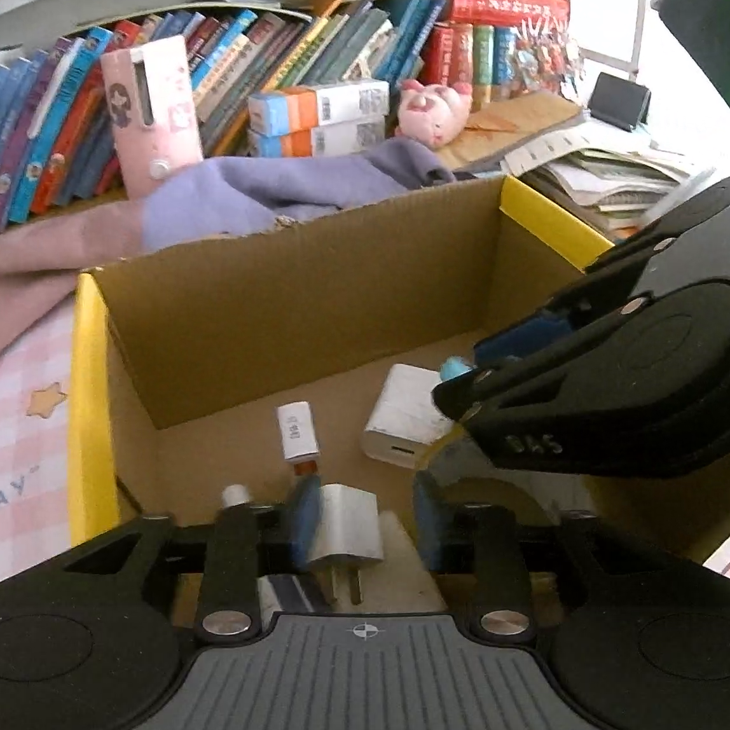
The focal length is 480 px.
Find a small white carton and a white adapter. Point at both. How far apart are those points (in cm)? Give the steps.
Small white carton: pixel (297, 433), depth ≈ 20.4 cm
White adapter: pixel (405, 420), depth ≈ 24.6 cm
Difference across the image ≈ 5.0 cm
Depth difference = 24.6 - 20.4 = 4.2 cm
Distance = sqrt(difference across the image^2 + depth difference^2) = sqrt(5.0^2 + 4.2^2) = 6.5 cm
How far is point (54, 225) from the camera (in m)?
0.35
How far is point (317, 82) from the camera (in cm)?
46.2
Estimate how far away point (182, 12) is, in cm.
36.3
